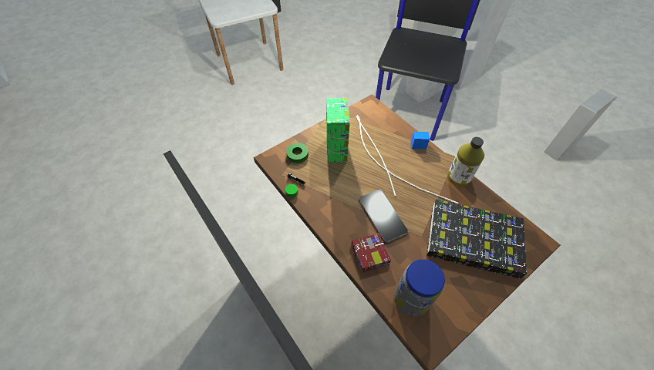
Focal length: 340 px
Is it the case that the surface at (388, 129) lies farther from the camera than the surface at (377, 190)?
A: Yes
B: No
A
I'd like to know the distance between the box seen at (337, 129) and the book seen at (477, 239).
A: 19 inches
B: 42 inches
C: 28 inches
A
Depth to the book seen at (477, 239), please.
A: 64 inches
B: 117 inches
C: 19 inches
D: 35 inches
D
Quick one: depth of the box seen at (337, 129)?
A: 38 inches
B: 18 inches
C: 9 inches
A
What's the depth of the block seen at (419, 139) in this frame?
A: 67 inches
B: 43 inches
B
